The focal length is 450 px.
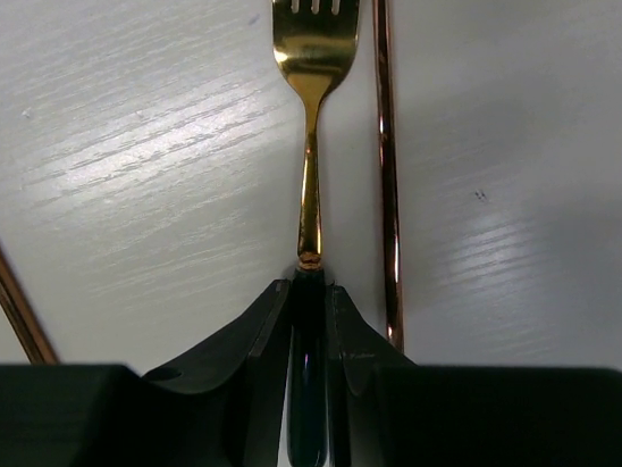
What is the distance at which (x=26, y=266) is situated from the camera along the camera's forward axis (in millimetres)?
151

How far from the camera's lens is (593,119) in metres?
0.135

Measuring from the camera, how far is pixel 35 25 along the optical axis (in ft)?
0.422

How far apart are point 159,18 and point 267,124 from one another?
4.2cm

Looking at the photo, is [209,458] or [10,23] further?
[10,23]

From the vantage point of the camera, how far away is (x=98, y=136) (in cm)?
13.8

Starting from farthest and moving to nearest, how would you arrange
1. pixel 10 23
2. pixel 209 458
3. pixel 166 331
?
pixel 166 331, pixel 10 23, pixel 209 458

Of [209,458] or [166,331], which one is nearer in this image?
[209,458]

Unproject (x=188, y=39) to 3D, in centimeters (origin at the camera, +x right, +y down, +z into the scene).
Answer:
(-3.5, -5.6, 12.9)

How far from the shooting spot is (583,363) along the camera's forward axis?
160 millimetres

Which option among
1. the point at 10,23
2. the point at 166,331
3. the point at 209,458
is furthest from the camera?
the point at 166,331

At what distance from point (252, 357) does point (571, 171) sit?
118mm

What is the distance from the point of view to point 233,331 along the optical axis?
0.325 ft

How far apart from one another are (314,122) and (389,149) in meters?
0.025

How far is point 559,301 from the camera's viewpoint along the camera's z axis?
0.153 m

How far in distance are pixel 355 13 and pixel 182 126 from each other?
60mm

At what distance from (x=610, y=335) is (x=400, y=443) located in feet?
0.535

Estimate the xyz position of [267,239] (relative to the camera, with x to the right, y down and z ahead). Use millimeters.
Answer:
(-14, 2, 147)

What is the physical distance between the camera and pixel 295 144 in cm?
13.8

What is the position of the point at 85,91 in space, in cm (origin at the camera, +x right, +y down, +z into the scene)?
(-6.7, -4.2, 13.4)

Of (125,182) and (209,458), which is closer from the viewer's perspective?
(209,458)

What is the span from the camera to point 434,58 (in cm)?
13.0

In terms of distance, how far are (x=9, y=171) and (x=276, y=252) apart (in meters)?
0.087
